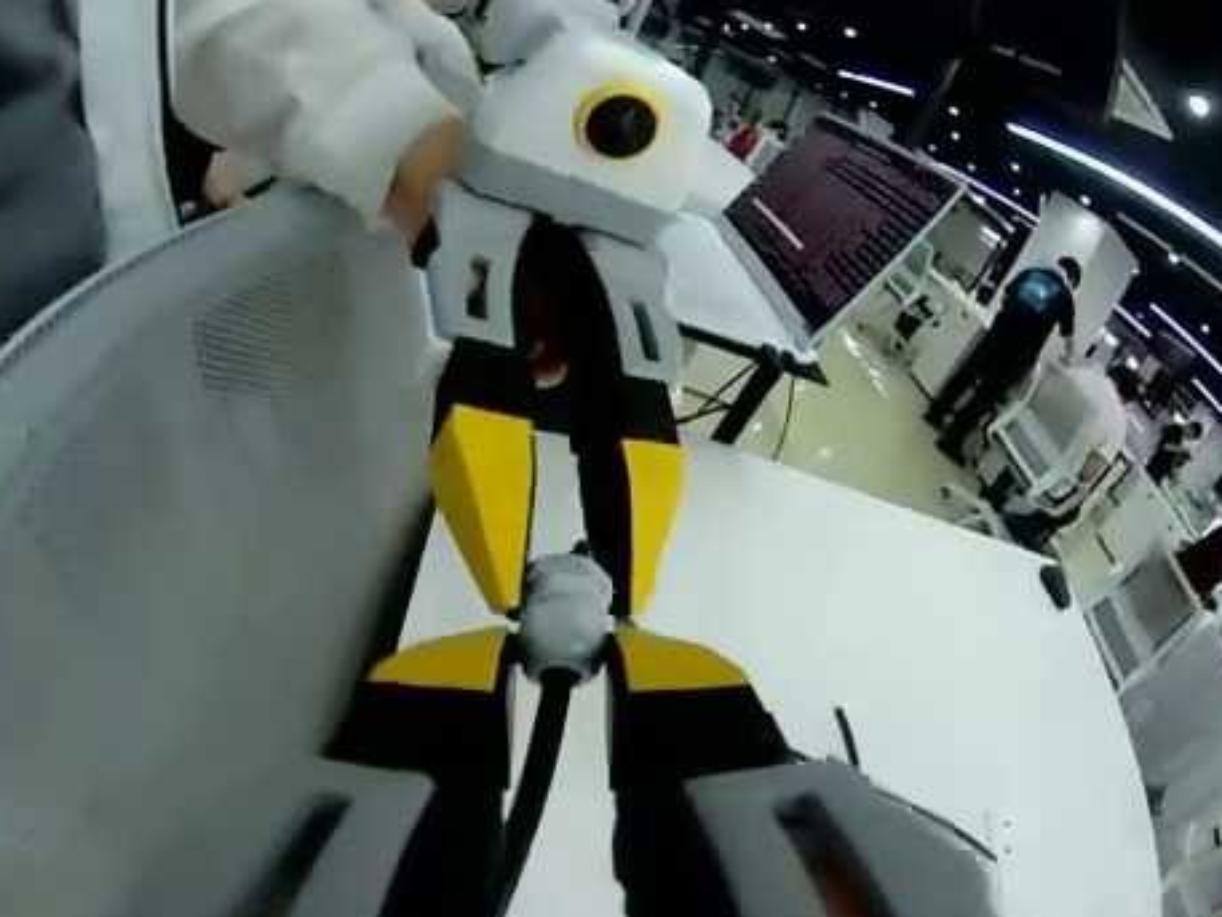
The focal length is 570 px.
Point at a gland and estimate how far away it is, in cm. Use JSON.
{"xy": [565, 610], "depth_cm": 11.8}
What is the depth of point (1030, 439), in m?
2.008
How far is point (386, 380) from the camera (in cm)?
35.8
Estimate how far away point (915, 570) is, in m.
0.581
